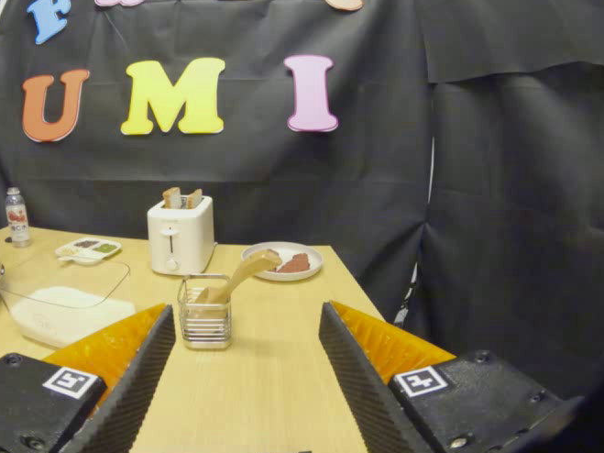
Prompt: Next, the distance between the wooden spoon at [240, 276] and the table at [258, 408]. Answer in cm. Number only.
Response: 20.9

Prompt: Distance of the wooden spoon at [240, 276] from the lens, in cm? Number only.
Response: 39.9

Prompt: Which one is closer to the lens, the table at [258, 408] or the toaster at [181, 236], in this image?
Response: table

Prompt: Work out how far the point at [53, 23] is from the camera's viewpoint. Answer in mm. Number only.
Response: 570

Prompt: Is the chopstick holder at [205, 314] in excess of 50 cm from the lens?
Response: no

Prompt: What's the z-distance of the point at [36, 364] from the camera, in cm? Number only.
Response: 5.6

